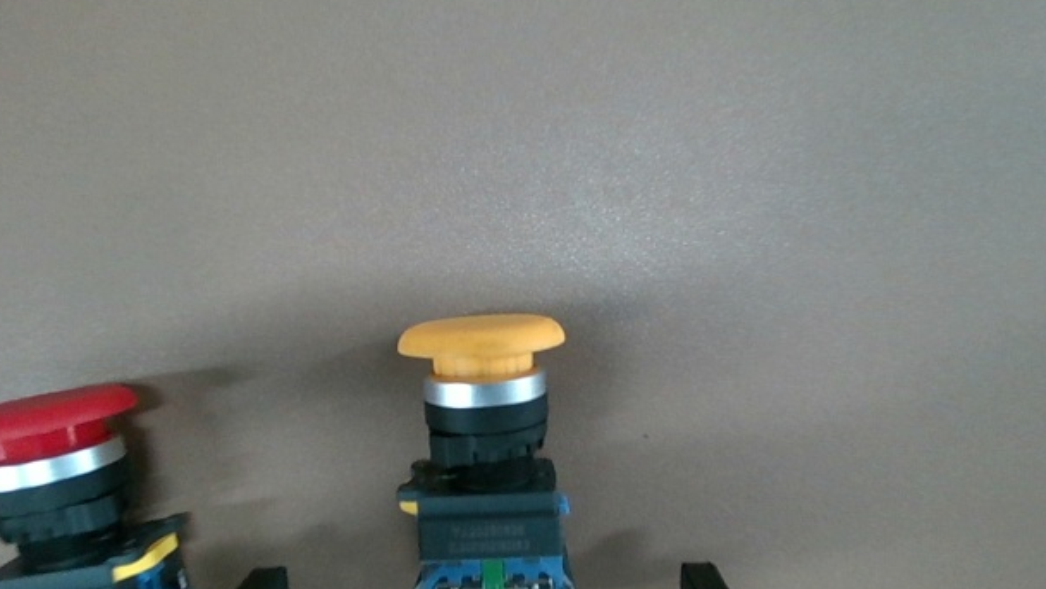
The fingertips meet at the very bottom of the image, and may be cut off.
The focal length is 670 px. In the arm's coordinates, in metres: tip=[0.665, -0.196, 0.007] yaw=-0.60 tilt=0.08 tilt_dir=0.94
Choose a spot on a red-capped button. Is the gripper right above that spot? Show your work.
Red-capped button: at (33, 427)
Going straight down, the gripper lands at: (485, 577)
Offset right in the image: about -0.103 m
Offset up in the image: about 0.040 m
Image right, in the arm's axes = (cos(yaw), sin(yaw)) = (cos(-0.60), sin(-0.60)) = (0.825, -0.565)
Image up, in the arm's axes = (-sin(yaw), cos(yaw)) = (0.565, 0.825)
Move = offset right * image right + offset up * image up = -0.103 * (0.825, -0.565) + 0.040 * (0.565, 0.825) = (-0.062, 0.091) m
New position = tip + move = (0.665, -0.196) + (-0.062, 0.091) = (0.603, -0.105) m
Distance to move = sqrt((-0.062)^2 + 0.091^2) = 0.110 m
Lined up (within 0.02 m)? 0.110 >= 0.02, so no
